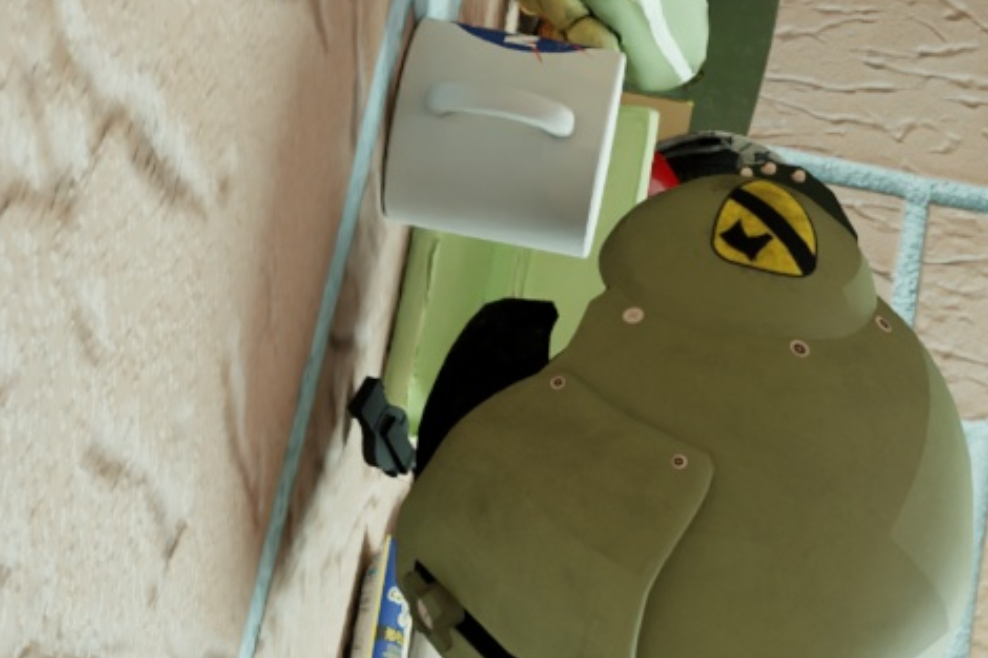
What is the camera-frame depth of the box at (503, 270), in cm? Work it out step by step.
Edge pixels: (651, 107), (410, 442)
Real span parallel to the image plane ≈ 20.4 cm
Span in the image = √((651 − 410)² + (442 − 107)²) = 413 px
Focal length ≈ 1930 px
Distance from the camera = focal length × real span ÷ span in the image = 1930 × 20.4 ÷ 413 = 95.3 cm
